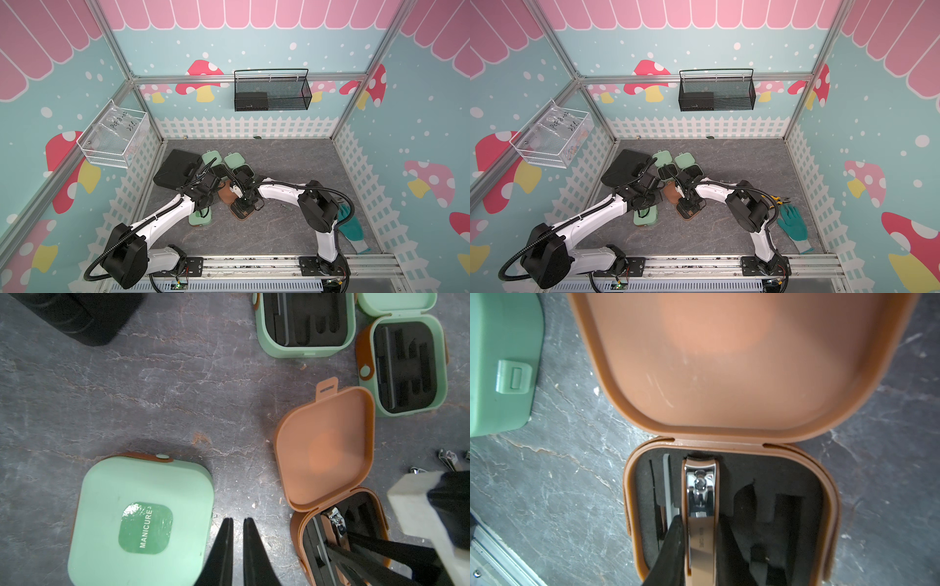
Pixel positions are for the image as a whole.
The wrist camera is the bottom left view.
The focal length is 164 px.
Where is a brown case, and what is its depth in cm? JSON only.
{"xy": [297, 528], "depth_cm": 17.8}
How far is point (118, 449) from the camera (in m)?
0.158
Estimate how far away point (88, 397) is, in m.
0.153
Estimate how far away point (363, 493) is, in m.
0.191
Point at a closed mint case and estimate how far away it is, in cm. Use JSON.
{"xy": [142, 516], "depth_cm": 13.7}
